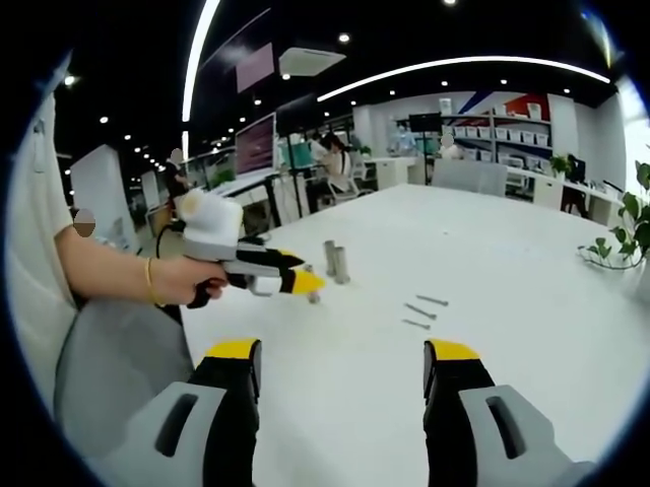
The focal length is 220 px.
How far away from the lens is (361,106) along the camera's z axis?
17.366 feet

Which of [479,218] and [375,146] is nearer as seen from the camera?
[479,218]

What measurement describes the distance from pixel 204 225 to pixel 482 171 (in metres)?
1.164

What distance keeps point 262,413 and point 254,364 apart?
0.375 feet

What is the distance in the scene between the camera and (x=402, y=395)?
173 millimetres

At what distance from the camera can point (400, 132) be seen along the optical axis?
4700mm

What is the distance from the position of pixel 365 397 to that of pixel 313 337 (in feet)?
0.366

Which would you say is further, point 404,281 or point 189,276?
point 404,281

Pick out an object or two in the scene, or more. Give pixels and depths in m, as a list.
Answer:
- cotter pin (418, 310): 0.284 m

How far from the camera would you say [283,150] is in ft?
6.561

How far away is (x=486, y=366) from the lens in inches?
6.76

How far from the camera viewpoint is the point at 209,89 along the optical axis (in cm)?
259.1

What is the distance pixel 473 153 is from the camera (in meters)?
3.880

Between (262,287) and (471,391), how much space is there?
0.228 m

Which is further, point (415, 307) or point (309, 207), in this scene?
point (309, 207)

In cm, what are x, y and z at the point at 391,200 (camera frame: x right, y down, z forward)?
(23.2, -19.8, 86.0)

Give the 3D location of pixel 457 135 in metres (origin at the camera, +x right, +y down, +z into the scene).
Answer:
(2.907, -2.686, 4.030)

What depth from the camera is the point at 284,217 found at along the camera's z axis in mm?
2252
